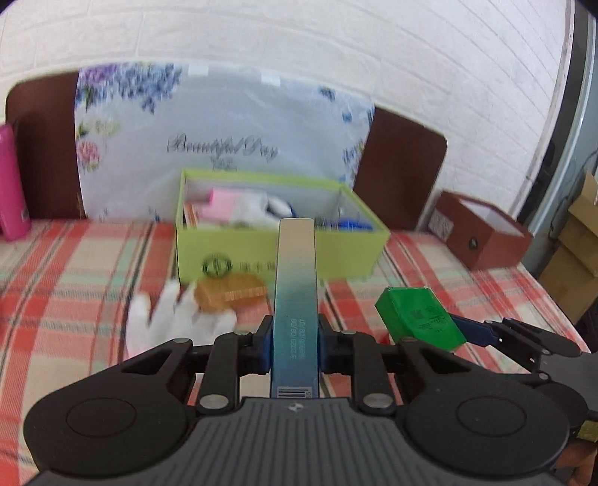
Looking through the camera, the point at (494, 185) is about 655 mm away.
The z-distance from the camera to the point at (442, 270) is 495 mm.
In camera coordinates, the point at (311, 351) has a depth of 119 mm.
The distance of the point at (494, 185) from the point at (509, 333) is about 703 mm.
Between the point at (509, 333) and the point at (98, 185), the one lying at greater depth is the point at (98, 185).
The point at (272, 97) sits 367 mm from the camera.
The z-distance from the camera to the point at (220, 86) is 335 mm.
